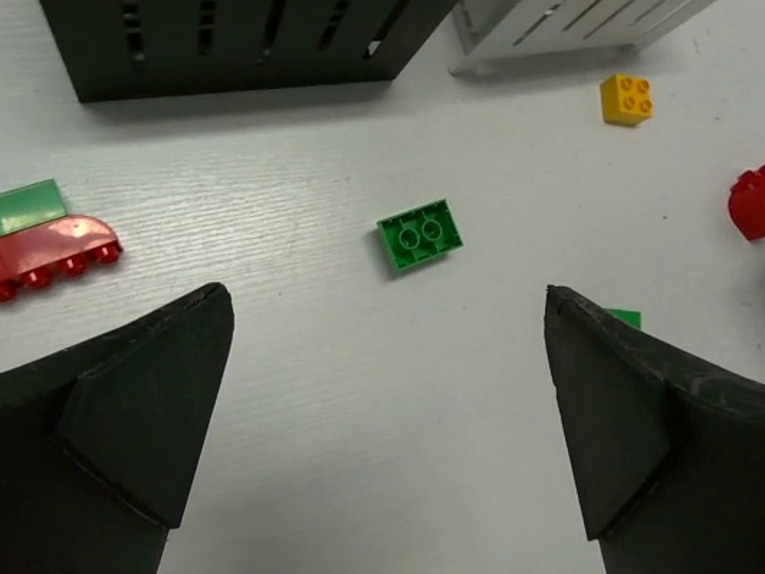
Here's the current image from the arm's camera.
**Question:** Suppose the robot picks up the green lego at (419,235), then the red arched lego at (45,258). Which way does its hand move between the picks, left or right?
**Answer:** left

**Question:** Which direction, right or left from the camera's perspective, does the green lego at (419,235) travel if someone pushes it directly away from the red arched lego at (45,258)?
**Answer:** right

